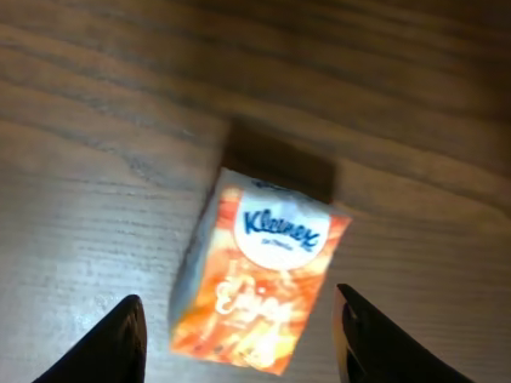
Q1. is the tissue pack at (260, 273) more right than the gripper fingers
A1. yep

Q2. How far ahead of your fingertips is the tissue pack at (260, 273), counting only the way the gripper faces, in inches? Roughly is fine. Digits only.
A2. 2

